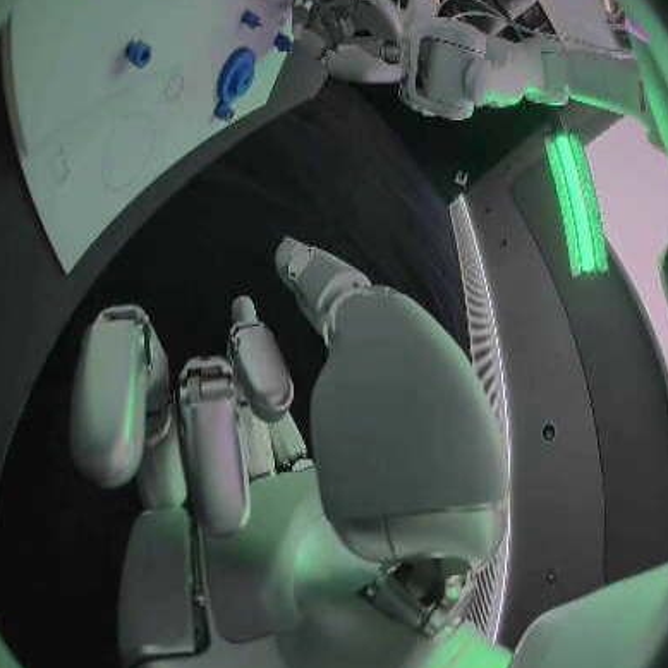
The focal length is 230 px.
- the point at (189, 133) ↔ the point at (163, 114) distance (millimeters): 65
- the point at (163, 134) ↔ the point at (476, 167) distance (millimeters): 3414
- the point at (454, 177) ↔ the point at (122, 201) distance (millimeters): 3357
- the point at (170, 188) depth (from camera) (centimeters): 25
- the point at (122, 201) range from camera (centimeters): 15
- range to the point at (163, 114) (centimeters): 14
